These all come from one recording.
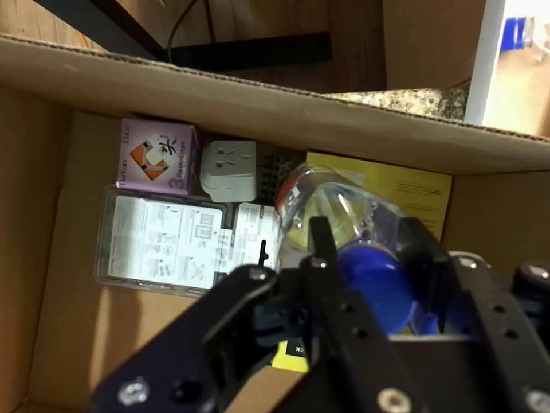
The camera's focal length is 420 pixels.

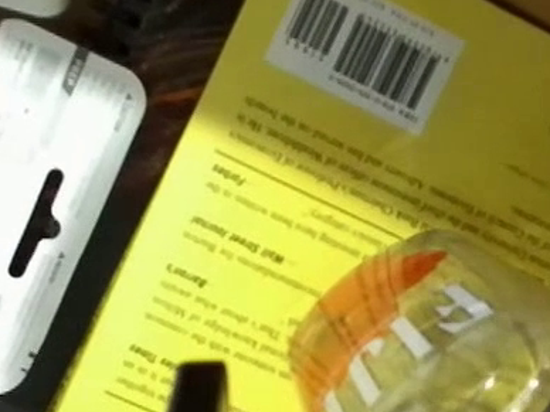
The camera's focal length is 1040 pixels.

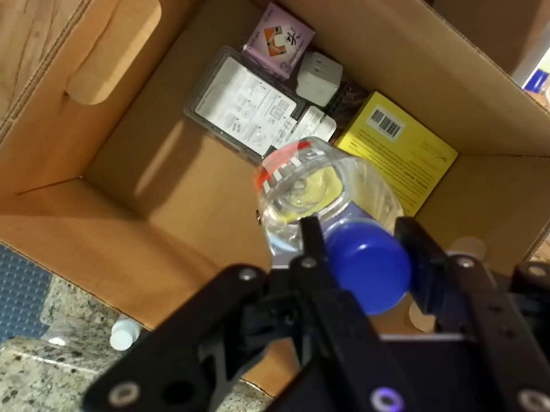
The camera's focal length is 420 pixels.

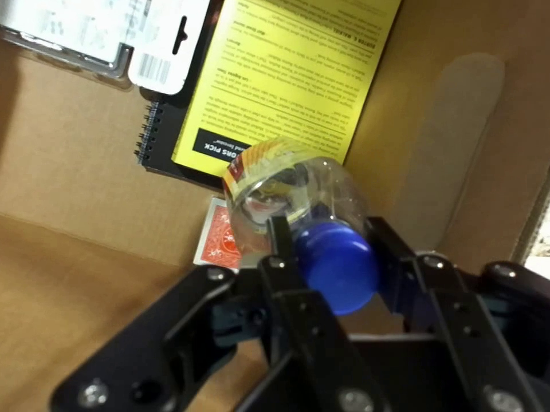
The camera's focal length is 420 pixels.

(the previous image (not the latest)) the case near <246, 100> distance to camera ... 20.6 inches
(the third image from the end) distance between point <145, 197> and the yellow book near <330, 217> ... 2.2 inches
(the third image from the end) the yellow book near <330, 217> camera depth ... 11.1 inches
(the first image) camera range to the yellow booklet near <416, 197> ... 15.3 inches
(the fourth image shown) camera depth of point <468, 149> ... 8.4 inches
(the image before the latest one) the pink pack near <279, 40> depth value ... 18.8 inches
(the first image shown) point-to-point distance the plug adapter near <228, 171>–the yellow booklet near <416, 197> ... 6.9 inches
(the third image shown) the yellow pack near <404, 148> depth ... 21.1 inches
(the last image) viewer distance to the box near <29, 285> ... 10.0 inches
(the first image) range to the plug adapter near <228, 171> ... 14.9 inches
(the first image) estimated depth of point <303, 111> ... 8.3 inches
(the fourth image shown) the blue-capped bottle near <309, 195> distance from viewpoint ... 7.3 inches
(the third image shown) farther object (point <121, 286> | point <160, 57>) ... Point <160, 57>
